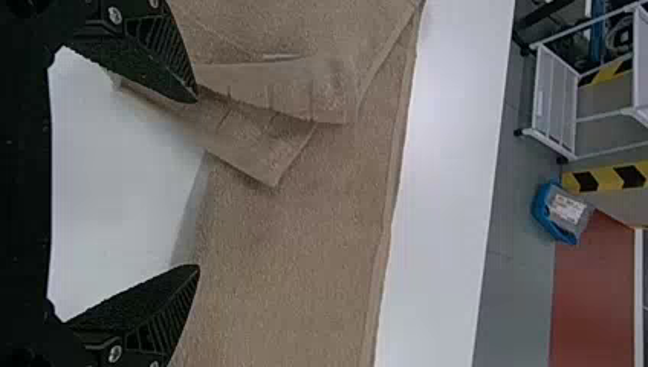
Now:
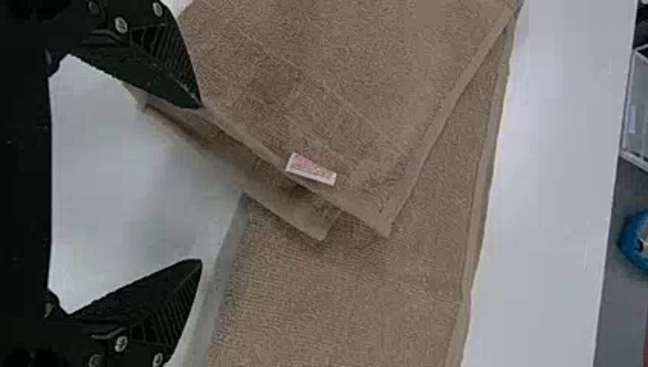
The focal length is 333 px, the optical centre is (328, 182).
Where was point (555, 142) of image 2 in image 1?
[453, 112]
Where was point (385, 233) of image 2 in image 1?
[323, 180]
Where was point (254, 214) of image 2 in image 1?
[216, 169]
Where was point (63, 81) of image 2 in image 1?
hidden
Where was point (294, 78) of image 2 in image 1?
[244, 60]
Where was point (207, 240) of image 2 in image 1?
[177, 191]
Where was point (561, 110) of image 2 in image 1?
[458, 87]
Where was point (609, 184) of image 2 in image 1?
[494, 144]
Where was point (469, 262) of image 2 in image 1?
[388, 203]
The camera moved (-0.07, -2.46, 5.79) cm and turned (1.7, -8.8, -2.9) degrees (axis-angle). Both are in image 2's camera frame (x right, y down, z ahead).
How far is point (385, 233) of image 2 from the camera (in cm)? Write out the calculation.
In image 1: (323, 180)
Lens distortion: small
With the camera's turn undone = (323, 180) rotated by (-1.7, 8.8, 2.9) degrees = (374, 191)
Shift in y = 191 - 233 = -42 px
Pixels from centre = 191 - 182 = 9 px
Depth = (focal length · move down - pixels from centre · move ahead) / shift = (333 · (-2.46) - 9 · 5.79) / (-42) = (-819.18 - 52.11) / (-42) = -871.29 / (-42) = 20.7 cm
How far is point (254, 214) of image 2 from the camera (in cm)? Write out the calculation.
In image 1: (216, 169)
Lens distortion: small
With the camera's turn undone = (216, 169) rotated by (-1.7, 8.8, 2.9) degrees = (271, 175)
Shift in y = 175 - 214 = -39 px
Pixels from centre = 175 - 182 = -7 px
Depth = (focal length · move down - pixels from centre · move ahead) / shift = (333 · (-2.46) - (-7) · 5.79) / (-39) = (-819.18 - (-40.53)) / (-39) = -778.65 / (-39) = 20.0 cm
